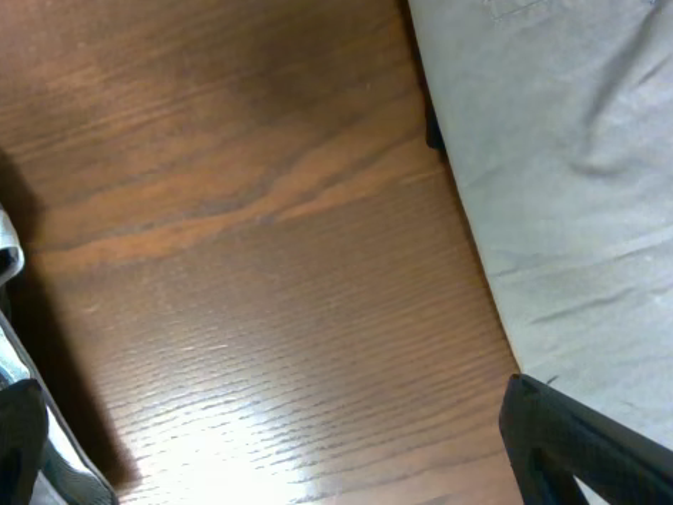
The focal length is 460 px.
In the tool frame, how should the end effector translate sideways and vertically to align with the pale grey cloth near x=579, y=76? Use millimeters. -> 152 mm right and 54 mm up
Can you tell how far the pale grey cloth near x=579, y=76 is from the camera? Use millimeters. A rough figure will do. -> Approximately 227 mm
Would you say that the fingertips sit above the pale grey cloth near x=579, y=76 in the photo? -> No
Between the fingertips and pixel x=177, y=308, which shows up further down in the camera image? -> The fingertips
